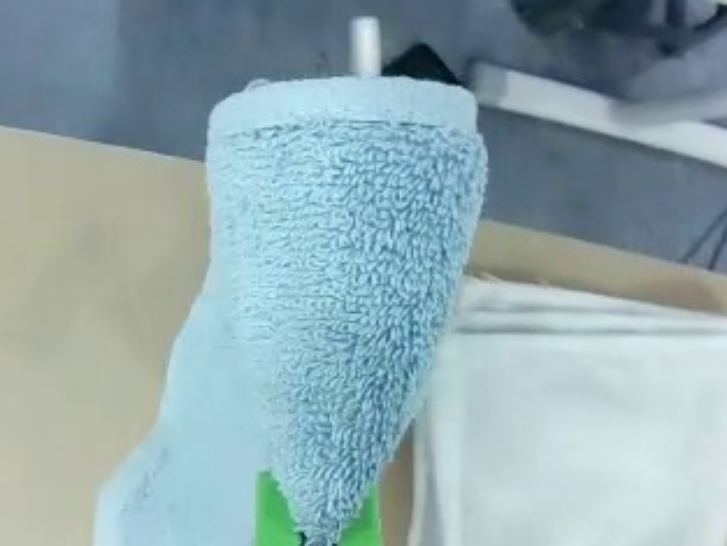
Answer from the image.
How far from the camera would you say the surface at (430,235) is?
0.136 meters.
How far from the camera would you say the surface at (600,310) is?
0.389 meters.
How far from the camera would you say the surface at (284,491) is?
0.136 meters.
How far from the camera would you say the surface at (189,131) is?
1.218 meters.
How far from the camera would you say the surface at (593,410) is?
0.379 meters.
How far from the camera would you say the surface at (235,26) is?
1.219 meters.
